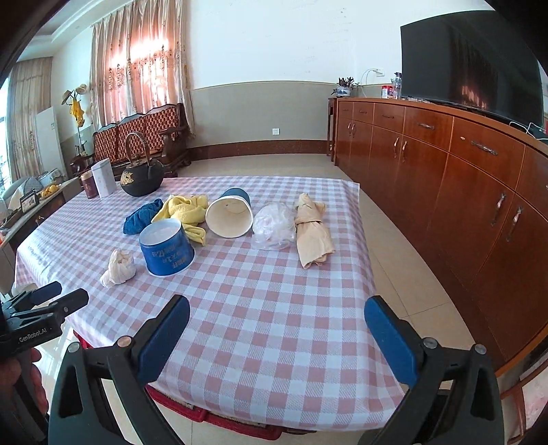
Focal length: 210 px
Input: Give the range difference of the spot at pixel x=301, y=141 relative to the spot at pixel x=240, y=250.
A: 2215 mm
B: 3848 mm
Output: A
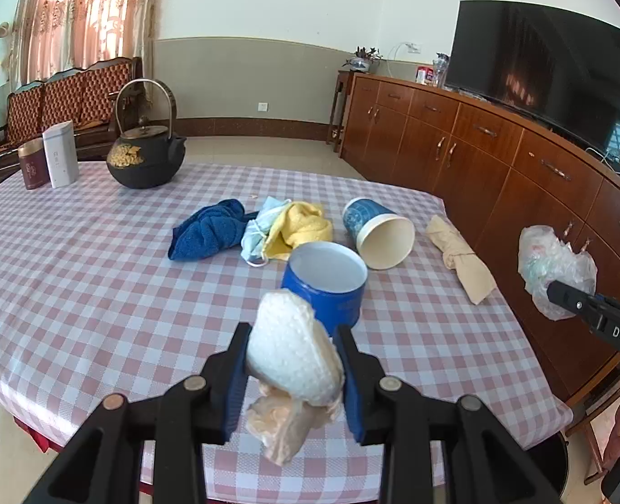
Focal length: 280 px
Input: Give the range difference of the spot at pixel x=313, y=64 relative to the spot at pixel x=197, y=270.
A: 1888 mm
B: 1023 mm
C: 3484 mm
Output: A
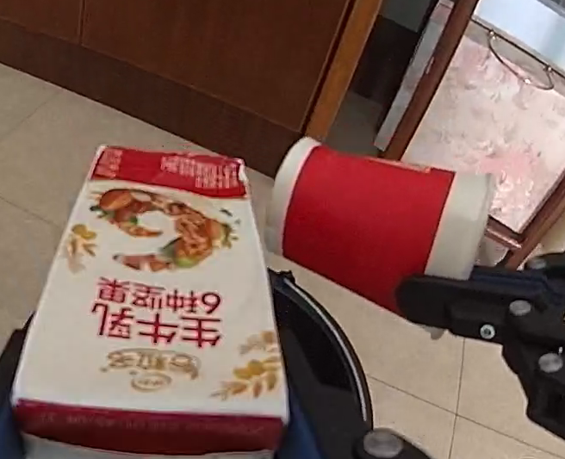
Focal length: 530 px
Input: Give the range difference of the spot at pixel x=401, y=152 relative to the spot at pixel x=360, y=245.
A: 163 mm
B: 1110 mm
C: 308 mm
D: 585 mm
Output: D
